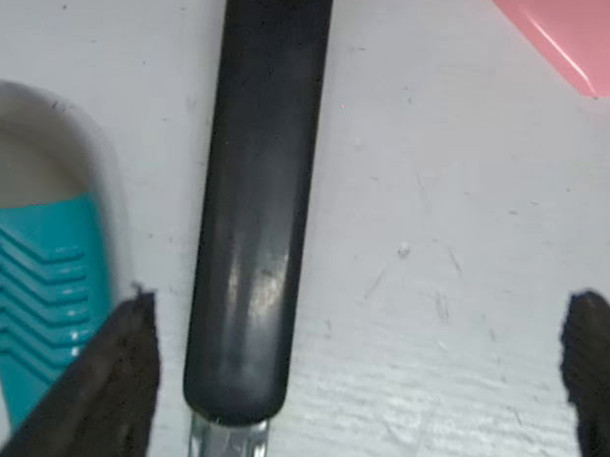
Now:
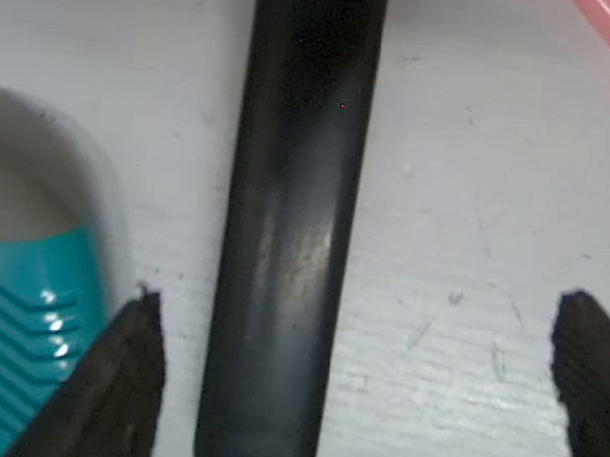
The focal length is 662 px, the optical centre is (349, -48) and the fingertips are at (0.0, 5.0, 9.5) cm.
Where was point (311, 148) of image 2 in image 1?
[273, 126]
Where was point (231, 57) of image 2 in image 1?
[208, 51]
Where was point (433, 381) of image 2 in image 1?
[387, 327]
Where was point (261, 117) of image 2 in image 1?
[232, 100]
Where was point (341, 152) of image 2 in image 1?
[299, 128]
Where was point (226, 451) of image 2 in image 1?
[210, 383]
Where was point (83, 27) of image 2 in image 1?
[87, 31]
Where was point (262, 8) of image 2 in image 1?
[231, 9]
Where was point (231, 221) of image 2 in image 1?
[210, 193]
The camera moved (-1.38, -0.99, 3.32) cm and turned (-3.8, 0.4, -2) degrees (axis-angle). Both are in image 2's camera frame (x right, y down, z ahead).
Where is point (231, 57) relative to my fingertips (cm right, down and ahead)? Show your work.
Match in image 1: (208, 51)
Lens distortion: small
Corrected for the turn = (208, 51) rotated by (3.8, -0.4, 2) degrees = (202, 2)
Parallax in y = 2 - 57 = -55 px
Pixels from centre = 2 - (-48) = 50 px
Depth = (focal length * move down - pixels from centre * move ahead) / parallax = (662 * (-0.99) - 50 * 3.32) / (-55) = (-655.38 - 166) / (-55) = -821.38 / (-55) = 14.9 cm
Right of the camera: about -2.6 cm
Down from the camera: about 2.2 cm
From the fingertips = (right, down, depth) - fingertips = (-2.6, 2.2, 14.9) - (0.0, 5.0, 9.5) = (-2.6, -2.8, 5.4) cm
Would closing now pinch that exact spot? no
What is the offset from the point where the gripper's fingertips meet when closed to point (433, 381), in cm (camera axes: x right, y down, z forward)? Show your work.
Match in image 1: (387, 327)
Lens distortion: small
Corrected for the turn = (387, 327) rotated by (3.8, -0.4, 2) degrees = (369, 272)
Parallax in y = 272 - 381 = -109 px
Pixels from centre = 272 - (-48) = 320 px
Depth = (focal length * move down - pixels from centre * move ahead) / parallax = (662 * (-0.99) - 320 * 3.32) / (-109) = (-655.38 - 1062.4) / (-109) = -1717.78 / (-109) = 15.8 cm
Right of the camera: about 2.0 cm
Down from the camera: about 9.6 cm
From the fingertips = (right, down, depth) - fingertips = (2.0, 9.6, 15.8) - (0.0, 5.0, 9.5) = (2.0, 4.6, 6.3) cm
Would closing now pinch that exact spot? no
